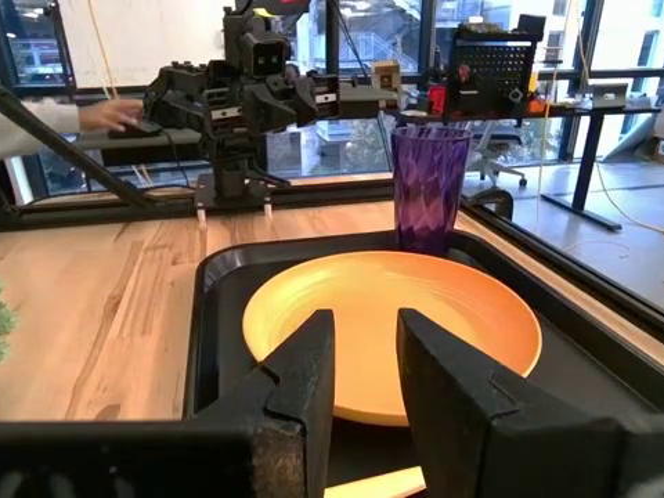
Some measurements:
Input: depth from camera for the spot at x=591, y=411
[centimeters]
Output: 32.8cm
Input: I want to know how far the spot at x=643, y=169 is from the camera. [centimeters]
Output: 421.4cm
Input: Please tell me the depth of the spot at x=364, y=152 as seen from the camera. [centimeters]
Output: 363.0cm
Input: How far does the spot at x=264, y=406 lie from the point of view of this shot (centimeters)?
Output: 6.1cm
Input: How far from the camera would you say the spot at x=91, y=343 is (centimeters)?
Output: 41.3cm
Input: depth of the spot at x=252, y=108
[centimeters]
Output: 53.5cm
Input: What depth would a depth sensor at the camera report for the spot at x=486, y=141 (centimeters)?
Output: 365.7cm
